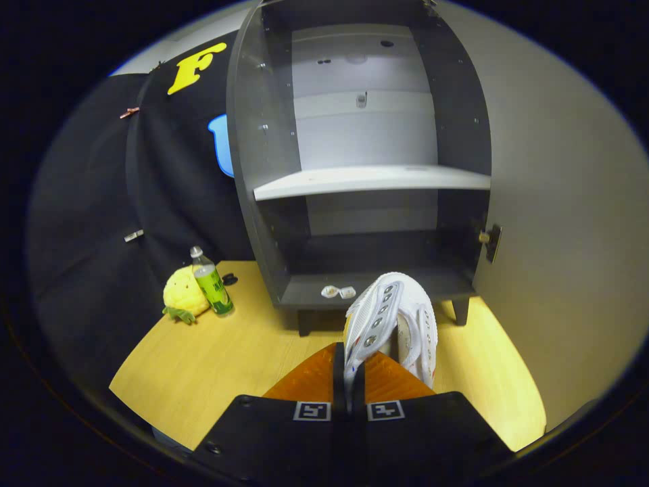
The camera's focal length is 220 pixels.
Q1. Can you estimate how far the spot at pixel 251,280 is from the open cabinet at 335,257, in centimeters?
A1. 29.6

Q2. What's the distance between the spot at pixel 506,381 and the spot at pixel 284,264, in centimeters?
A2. 47.5

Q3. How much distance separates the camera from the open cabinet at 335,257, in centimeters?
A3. 46.5

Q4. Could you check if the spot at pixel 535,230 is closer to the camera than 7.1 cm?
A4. no

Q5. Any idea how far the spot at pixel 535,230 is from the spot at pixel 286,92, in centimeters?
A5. 54.4

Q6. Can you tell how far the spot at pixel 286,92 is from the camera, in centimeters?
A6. 38.5

